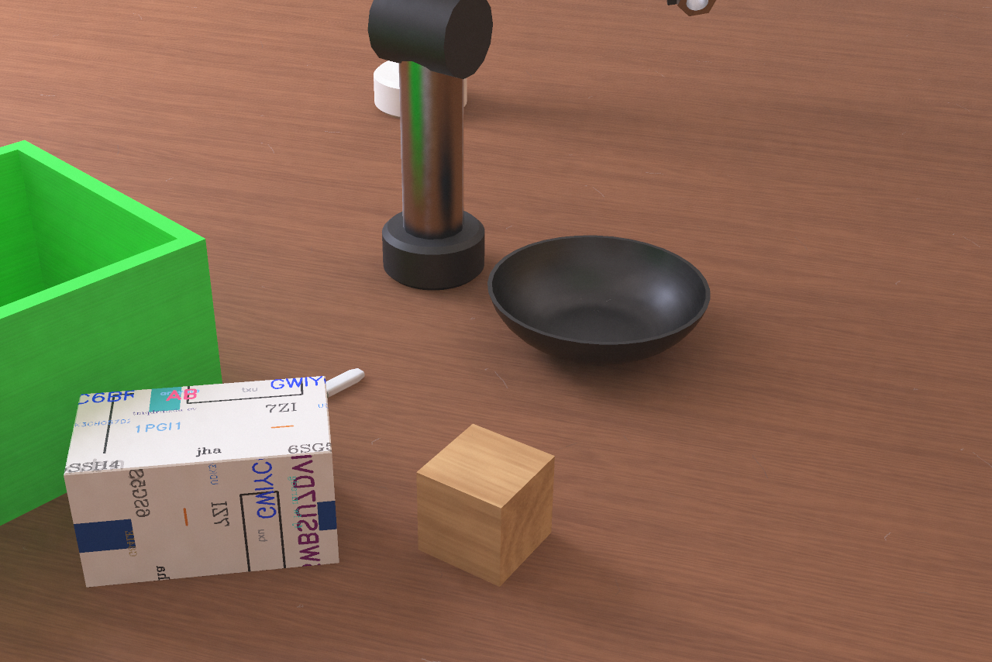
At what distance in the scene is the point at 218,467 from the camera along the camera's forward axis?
2.058 ft

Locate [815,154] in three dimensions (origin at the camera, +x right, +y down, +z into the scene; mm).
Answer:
(284, -157, 1139)

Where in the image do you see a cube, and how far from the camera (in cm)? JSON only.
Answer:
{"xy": [485, 503], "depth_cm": 63.6}

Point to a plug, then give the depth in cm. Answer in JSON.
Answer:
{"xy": [343, 381], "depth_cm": 80.7}

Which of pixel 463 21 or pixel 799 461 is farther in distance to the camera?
pixel 463 21

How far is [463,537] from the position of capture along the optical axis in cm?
65.7

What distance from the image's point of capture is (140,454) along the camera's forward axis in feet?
2.063

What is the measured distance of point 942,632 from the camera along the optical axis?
63.4cm

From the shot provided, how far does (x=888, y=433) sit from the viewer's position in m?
0.778

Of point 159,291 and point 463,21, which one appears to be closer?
point 159,291

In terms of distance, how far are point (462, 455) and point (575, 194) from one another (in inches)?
17.30

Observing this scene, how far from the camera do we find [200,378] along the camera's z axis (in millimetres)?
761

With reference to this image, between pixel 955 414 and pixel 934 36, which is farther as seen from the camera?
pixel 934 36

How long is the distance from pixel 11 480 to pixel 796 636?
418 millimetres

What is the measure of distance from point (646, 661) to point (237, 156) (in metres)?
0.662

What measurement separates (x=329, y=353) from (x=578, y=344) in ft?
0.558

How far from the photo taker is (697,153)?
44.82 inches

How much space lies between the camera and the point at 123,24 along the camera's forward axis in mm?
1423

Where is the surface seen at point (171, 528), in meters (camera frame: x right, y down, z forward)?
(-0.162, 0.099, 0.642)
